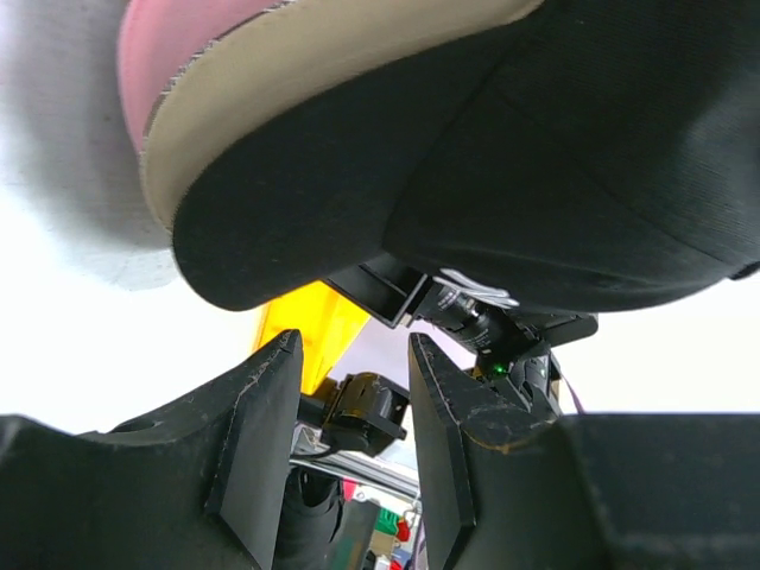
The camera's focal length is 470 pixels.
[request] How long is a straight line from the fingertips to the pink fabric cap? I need it in centimeters. A rough figure will do. Just the number.
[reply] 10
